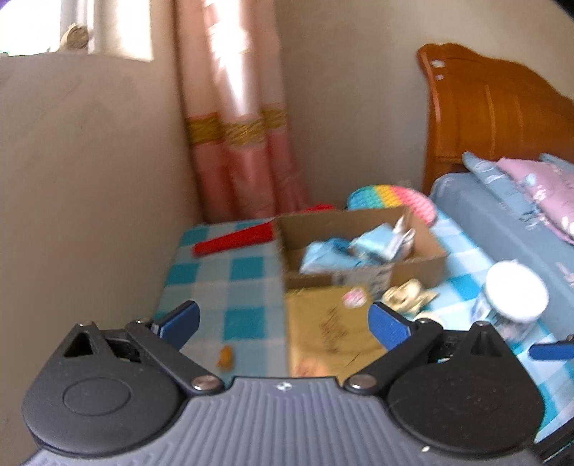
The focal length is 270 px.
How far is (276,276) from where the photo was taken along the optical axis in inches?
15.67

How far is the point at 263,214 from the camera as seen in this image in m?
0.609

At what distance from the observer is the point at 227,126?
50.8cm

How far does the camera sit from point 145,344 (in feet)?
0.242

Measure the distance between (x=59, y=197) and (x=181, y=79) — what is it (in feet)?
1.552

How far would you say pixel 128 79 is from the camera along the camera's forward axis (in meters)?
0.284

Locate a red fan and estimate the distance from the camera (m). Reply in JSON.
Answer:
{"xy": [233, 242], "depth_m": 0.463}

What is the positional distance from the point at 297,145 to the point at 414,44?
0.752 metres

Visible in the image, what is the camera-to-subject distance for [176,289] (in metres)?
0.385

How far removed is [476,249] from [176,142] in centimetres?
63.5

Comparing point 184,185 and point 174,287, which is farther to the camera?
point 184,185

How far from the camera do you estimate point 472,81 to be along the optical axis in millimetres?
843

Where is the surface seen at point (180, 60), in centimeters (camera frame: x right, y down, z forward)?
(-23.4, -40.8, 46.9)

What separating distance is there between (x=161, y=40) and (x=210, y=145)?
10.94 inches

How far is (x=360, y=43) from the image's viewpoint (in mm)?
866

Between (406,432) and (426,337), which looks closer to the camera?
(406,432)

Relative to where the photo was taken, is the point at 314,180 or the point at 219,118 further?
the point at 314,180

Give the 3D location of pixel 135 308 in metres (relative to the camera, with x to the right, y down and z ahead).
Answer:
(-0.190, 0.086, 0.297)
